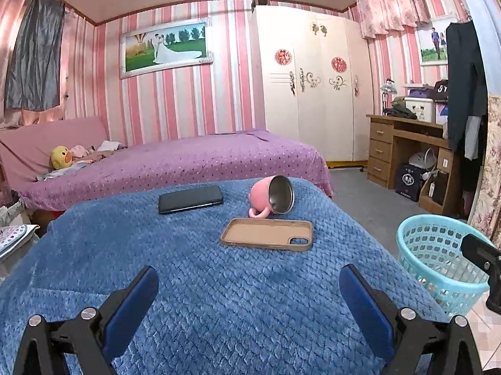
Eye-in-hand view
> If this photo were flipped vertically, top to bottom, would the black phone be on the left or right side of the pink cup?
left
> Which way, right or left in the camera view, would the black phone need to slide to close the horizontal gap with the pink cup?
right
